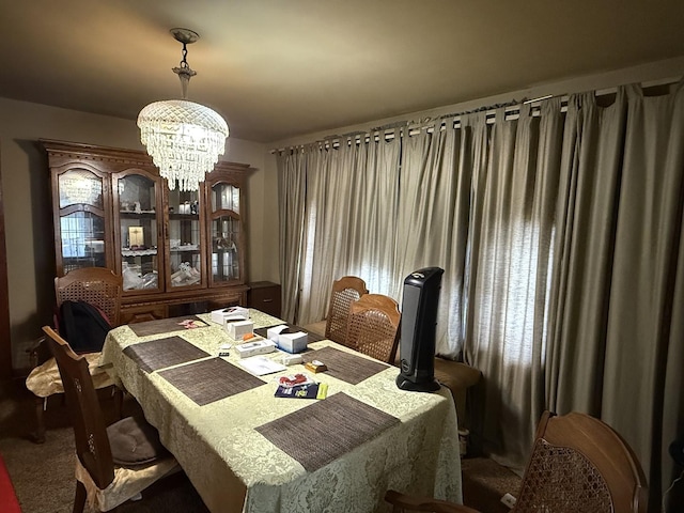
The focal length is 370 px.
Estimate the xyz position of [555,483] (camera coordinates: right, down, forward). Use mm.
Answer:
(623, 664, 1088)

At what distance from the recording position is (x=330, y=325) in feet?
8.79

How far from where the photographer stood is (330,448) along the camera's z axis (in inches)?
45.1

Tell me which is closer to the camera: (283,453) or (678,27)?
(283,453)

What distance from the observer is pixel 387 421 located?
131cm

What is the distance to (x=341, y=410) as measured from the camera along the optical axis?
1.38 metres

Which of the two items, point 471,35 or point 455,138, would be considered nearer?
point 471,35

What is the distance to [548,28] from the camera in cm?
153

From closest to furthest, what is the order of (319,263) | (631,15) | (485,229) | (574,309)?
(631,15) < (574,309) < (485,229) < (319,263)

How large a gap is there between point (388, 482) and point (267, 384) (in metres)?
0.61

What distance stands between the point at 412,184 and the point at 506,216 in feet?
2.47

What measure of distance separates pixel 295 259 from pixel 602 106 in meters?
2.76

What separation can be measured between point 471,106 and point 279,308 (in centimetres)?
276

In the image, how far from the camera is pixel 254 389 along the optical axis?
1.53 meters

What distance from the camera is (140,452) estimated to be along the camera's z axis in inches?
59.9

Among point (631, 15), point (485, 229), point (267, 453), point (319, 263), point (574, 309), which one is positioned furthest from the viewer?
point (319, 263)

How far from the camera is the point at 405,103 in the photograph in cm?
262

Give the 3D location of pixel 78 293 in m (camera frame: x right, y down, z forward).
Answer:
(-1.99, 0.28, 2.81)

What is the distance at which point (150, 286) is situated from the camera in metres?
3.32

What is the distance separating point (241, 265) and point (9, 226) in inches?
73.3

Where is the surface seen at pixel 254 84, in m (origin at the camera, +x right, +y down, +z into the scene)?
(-0.54, -1.07, 2.33)

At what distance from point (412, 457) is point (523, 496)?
14.5 inches

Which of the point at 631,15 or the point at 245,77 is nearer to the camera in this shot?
the point at 631,15
